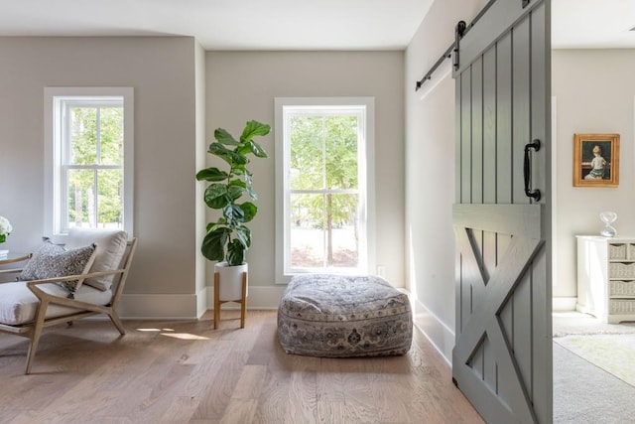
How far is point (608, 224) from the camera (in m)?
3.645
